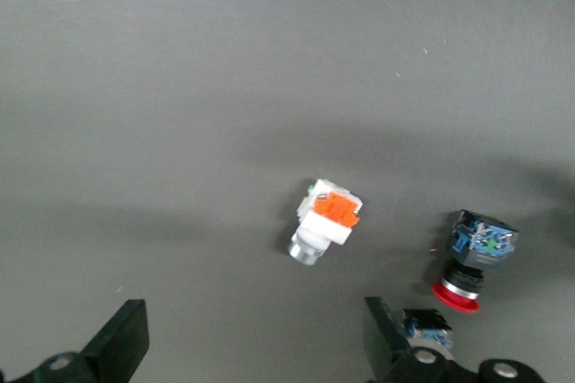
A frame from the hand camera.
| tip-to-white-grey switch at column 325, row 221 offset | 43mm to the right / 25mm up / 109mm forward. |
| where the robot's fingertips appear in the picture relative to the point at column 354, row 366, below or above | Above. |
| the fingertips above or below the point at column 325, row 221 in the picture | Below. |
